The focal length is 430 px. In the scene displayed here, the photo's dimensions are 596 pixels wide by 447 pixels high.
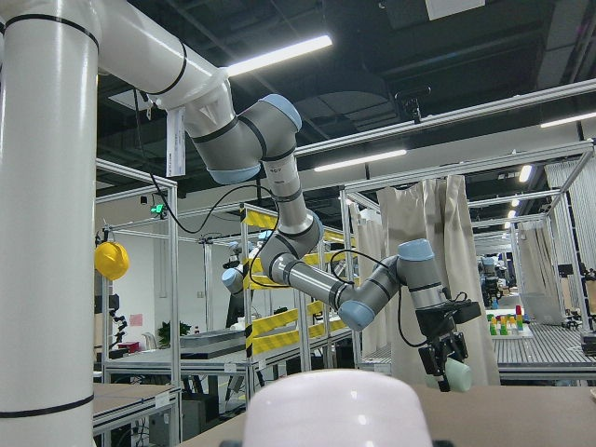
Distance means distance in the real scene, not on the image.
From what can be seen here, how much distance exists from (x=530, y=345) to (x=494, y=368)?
536 mm

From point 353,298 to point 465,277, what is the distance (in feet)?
3.361

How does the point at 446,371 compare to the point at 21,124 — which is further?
the point at 446,371

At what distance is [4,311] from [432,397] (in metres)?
1.180

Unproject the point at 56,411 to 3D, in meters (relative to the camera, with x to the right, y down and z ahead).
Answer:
(-0.285, 0.223, 0.504)

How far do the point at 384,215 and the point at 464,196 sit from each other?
0.389 metres

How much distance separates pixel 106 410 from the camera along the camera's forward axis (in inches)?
61.45

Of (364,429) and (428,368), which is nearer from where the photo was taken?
(364,429)

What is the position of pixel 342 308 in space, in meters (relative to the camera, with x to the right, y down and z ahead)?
(0.111, 0.223, 1.106)

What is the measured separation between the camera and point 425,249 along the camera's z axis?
96.7 centimetres

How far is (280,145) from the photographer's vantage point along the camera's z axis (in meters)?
1.055

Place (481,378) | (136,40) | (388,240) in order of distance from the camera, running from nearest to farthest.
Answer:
(136,40) < (481,378) < (388,240)

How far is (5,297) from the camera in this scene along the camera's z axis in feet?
1.648

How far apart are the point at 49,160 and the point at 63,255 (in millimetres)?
123

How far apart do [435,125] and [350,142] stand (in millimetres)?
315

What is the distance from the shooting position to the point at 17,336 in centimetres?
49.9

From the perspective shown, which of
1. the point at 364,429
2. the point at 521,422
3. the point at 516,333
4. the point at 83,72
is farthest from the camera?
the point at 516,333

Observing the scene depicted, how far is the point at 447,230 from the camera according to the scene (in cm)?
200.8

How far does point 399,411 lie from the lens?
116 millimetres

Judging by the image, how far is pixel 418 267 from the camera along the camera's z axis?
37.68 inches

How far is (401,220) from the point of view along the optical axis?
7.022 feet

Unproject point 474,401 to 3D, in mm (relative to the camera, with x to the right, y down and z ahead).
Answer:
(496, 509, 1216)

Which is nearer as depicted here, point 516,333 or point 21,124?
point 21,124
